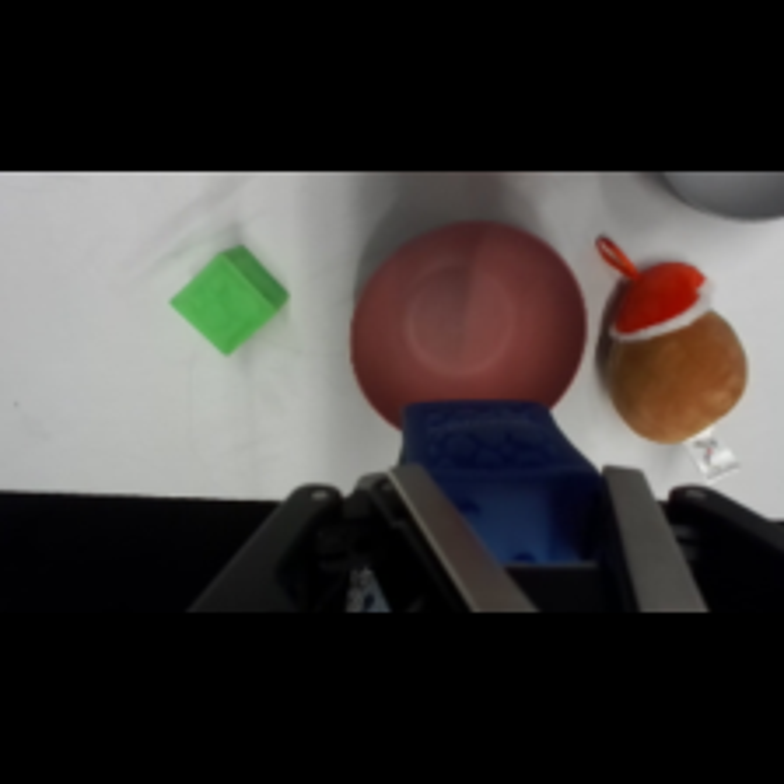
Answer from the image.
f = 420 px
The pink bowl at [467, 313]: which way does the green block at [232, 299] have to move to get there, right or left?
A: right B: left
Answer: A
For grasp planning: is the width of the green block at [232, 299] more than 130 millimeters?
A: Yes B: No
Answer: B
